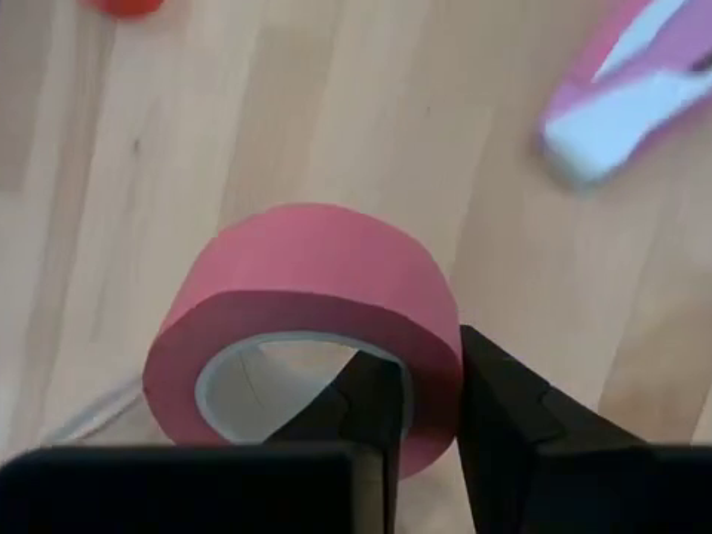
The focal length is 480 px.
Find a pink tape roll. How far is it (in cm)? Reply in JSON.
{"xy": [310, 269], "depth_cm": 7.9}
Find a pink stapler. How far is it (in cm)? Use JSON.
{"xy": [672, 49], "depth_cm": 20.8}
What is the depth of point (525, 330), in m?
0.257
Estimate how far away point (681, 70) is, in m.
0.207
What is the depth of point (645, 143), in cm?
24.1
